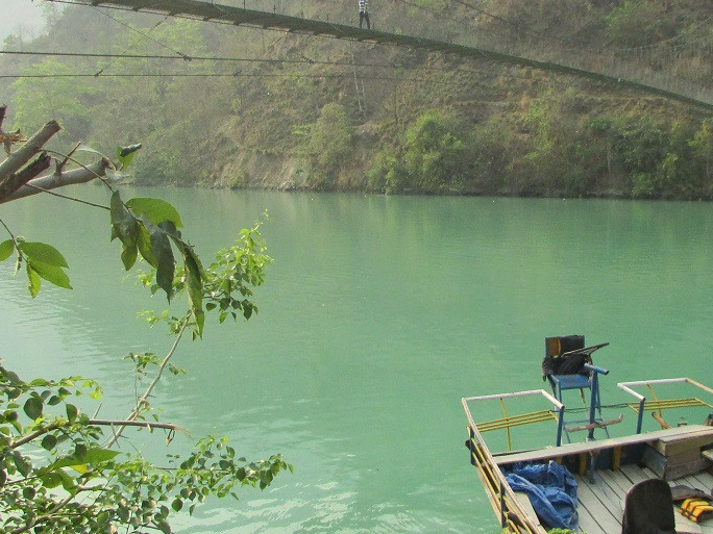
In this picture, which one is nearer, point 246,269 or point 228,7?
point 246,269

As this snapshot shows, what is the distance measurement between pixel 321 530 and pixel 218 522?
0.82m

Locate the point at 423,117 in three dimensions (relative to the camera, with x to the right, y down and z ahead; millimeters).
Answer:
(3069, -6764, 32797)

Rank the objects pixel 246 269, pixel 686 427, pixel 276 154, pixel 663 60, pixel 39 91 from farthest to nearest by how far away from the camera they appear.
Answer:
1. pixel 39 91
2. pixel 276 154
3. pixel 663 60
4. pixel 686 427
5. pixel 246 269

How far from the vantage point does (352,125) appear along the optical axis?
3860cm

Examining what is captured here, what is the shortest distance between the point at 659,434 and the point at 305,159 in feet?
115

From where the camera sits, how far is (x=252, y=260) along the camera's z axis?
3.00 m

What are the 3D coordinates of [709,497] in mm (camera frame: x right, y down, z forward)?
(2246, 1467, 4497)

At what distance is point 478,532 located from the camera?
550 cm

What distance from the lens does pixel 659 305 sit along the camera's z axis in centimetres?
1178

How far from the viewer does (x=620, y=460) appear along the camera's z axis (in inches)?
203

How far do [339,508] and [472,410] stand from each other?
2430 millimetres

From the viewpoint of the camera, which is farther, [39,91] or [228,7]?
[39,91]

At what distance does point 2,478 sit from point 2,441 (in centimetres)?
30

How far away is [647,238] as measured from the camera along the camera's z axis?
18.2m

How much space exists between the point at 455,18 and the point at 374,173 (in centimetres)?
964

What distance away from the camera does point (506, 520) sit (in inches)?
177

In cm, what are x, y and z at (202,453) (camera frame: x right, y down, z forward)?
(-54, 66, 271)

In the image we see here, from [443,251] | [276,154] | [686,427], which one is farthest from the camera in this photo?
[276,154]

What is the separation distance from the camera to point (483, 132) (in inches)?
1245

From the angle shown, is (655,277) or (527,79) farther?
(527,79)

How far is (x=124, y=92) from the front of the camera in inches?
2187

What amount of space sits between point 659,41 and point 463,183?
36.4 ft
